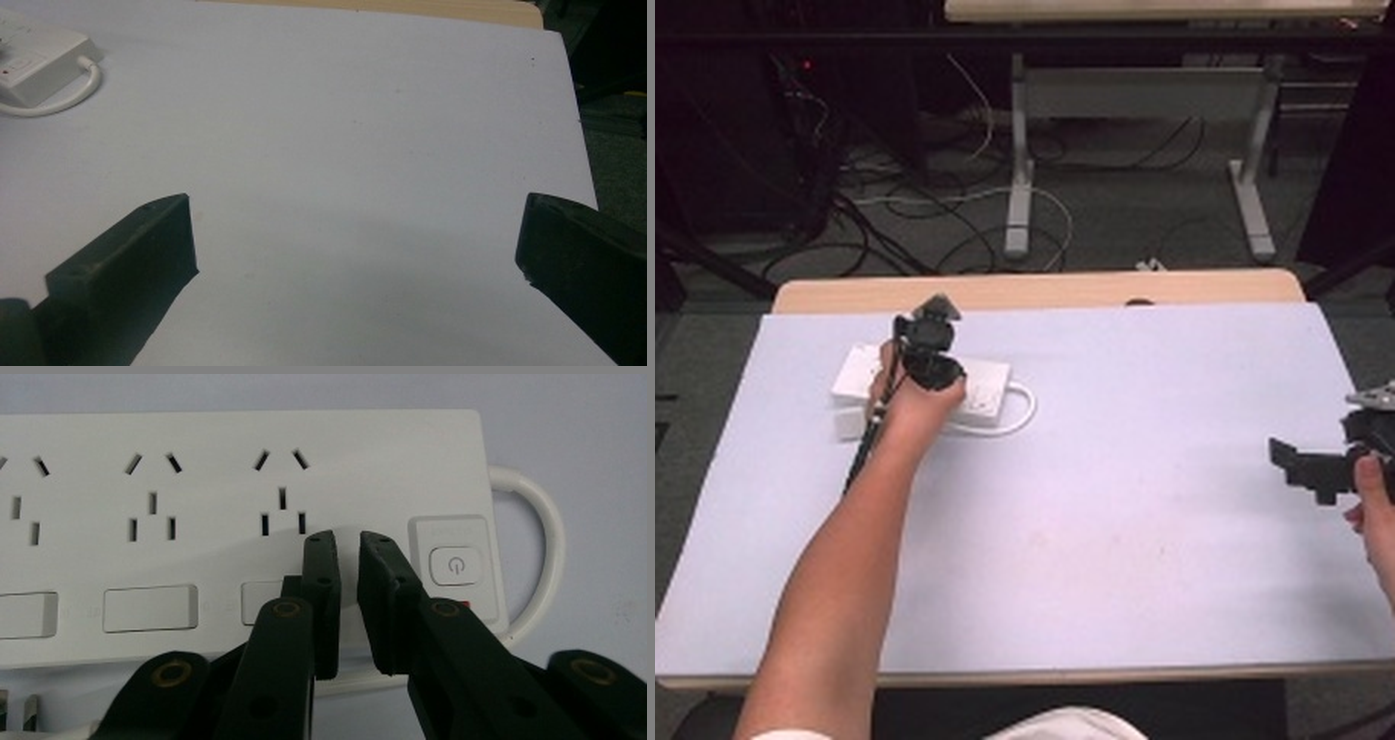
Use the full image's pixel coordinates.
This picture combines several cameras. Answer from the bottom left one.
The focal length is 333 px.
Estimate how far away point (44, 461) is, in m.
0.111
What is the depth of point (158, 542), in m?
0.110
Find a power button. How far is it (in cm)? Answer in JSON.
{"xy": [456, 564], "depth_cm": 11.4}
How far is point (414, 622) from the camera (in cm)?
7.4
